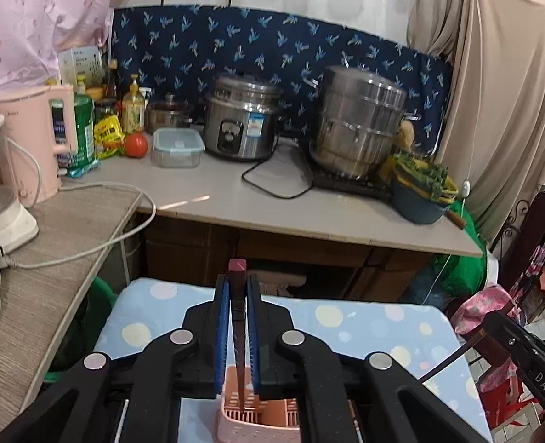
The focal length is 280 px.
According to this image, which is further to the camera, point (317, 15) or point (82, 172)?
point (317, 15)

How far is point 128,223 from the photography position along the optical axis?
1.725 feet

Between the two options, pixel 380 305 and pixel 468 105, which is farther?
pixel 468 105

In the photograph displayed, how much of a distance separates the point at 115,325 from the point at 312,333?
1.088ft

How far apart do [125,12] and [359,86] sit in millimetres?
943

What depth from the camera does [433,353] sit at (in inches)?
17.83

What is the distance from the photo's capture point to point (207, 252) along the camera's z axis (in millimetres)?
844

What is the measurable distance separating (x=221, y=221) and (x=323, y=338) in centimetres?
34.1

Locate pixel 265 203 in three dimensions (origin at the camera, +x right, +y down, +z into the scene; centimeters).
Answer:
(-1.7, -4.6, 72.6)

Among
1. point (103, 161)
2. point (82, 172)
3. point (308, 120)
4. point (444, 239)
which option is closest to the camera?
point (82, 172)

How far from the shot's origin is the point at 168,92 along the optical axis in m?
1.042

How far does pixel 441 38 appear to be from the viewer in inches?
34.80

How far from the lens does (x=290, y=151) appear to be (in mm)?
1098

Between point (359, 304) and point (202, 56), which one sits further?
point (202, 56)

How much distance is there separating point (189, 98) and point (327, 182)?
0.666m

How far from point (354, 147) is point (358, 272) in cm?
43.6

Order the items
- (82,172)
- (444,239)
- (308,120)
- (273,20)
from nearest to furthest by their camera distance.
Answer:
(82,172), (444,239), (273,20), (308,120)

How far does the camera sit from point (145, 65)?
94.5cm

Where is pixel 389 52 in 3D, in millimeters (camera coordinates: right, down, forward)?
(511, -682, 949)

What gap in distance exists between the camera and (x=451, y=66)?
939 mm

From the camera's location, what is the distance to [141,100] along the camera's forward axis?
0.853 meters

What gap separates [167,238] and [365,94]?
0.722 m

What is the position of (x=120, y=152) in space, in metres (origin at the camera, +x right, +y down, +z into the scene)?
(-0.480, -0.217, 0.784)
